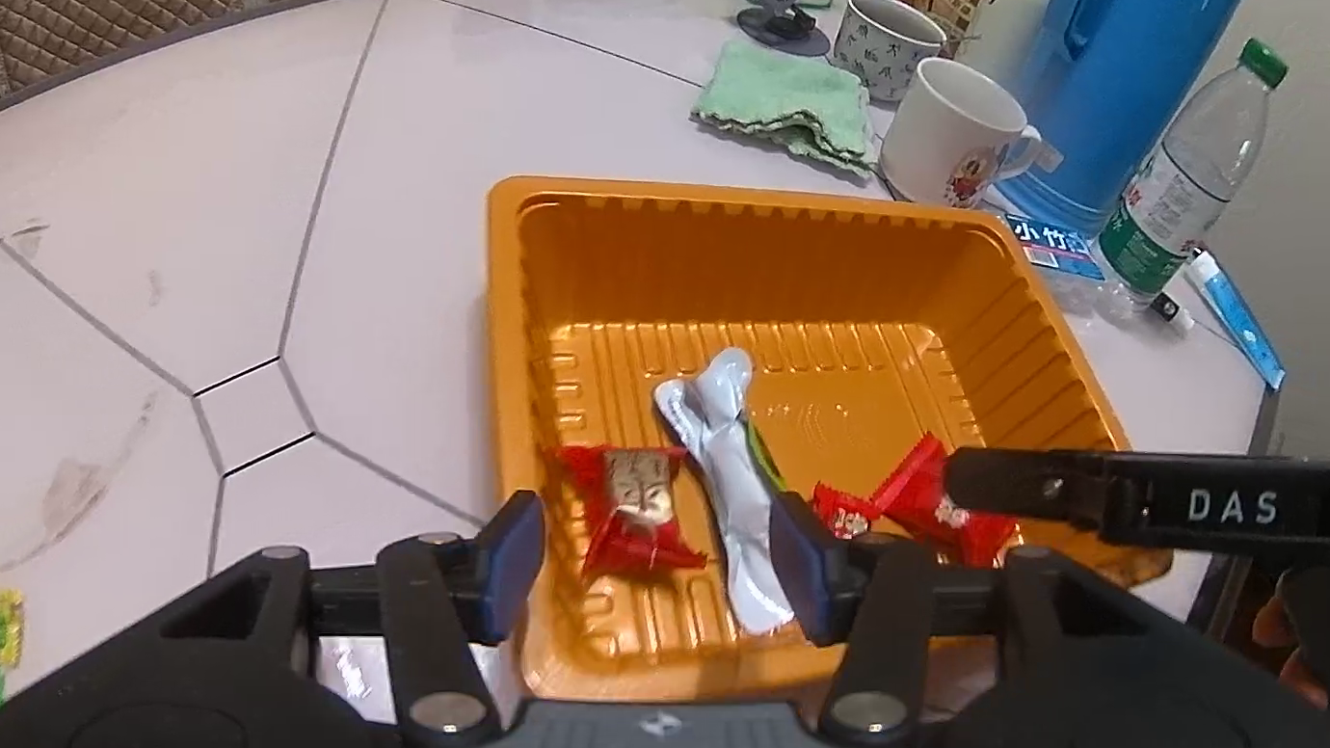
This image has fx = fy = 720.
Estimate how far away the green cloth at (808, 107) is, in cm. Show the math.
Real size: about 11.7 cm
Edges: (712, 76), (871, 128)
Size in pixels = sqrt((871 - 712)^2 + (128 - 76)^2) = 167 px
Depth = focal length * real size / size in pixels = 720 * 11.7 / 167 = 50.4 cm
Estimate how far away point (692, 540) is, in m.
0.28
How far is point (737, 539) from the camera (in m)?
0.27
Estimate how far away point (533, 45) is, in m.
0.50
